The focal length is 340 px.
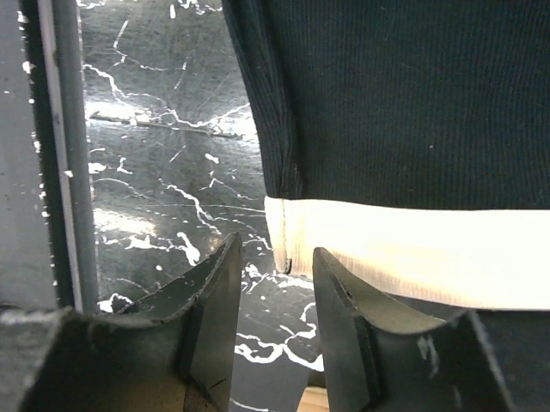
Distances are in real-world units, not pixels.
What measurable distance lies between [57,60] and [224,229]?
151 millimetres

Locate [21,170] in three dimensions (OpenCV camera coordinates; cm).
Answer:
(-18.3, -2.8, 23.8)

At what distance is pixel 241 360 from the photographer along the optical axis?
222 millimetres

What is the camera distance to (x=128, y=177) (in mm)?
211

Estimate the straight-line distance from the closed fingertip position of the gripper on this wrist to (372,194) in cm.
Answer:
5.2

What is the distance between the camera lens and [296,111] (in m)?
0.153

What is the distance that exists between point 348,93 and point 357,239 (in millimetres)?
66

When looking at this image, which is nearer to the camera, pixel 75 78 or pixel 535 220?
pixel 535 220

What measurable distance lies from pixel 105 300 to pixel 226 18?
0.211 m

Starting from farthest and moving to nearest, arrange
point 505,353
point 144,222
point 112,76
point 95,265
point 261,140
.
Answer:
point 95,265 → point 144,222 → point 112,76 → point 261,140 → point 505,353

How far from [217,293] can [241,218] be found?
9.6cm

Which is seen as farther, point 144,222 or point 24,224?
point 24,224

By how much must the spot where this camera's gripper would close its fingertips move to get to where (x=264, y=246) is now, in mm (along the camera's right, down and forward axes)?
(-6, 2, 44)

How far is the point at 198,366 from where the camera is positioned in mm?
76

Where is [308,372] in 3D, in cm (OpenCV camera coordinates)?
(1.8, 10.1, 20.7)

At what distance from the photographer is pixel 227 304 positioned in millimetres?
117

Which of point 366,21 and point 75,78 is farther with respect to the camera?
point 75,78

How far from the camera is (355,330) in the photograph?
0.069 meters

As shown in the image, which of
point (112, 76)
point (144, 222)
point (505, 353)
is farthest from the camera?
point (144, 222)

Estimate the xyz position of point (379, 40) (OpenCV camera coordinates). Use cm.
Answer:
(4.1, -6.8, 13.5)

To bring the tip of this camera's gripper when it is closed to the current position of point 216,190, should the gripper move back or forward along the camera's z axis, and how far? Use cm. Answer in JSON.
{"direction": "forward", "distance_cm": 4.4}

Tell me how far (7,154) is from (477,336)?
0.300 meters

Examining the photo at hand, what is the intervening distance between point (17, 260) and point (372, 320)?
300mm

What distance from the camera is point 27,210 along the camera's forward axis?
0.247 m

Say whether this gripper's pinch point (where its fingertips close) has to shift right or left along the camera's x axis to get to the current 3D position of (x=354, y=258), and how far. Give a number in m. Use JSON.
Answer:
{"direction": "right", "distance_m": 0.038}

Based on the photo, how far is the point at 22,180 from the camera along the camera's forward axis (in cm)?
24.0

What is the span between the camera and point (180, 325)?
0.215ft
